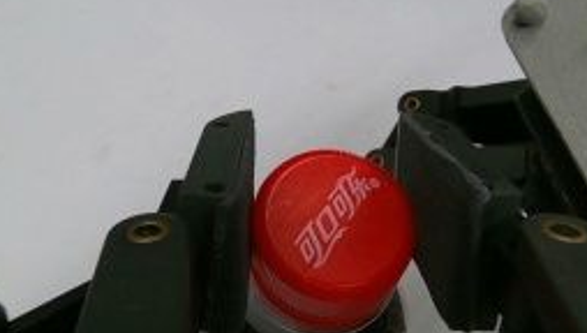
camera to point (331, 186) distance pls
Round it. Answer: In camera coordinates, point (331, 186) has a depth of 10 cm.
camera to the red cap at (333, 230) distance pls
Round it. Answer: In camera coordinates, the red cap at (333, 230) has a depth of 9 cm.
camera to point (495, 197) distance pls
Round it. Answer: In camera coordinates, point (495, 197) has a depth of 8 cm.
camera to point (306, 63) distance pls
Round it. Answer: In camera coordinates, point (306, 63) has a depth of 35 cm.
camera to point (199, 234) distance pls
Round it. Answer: In camera coordinates, point (199, 234) has a depth of 8 cm.
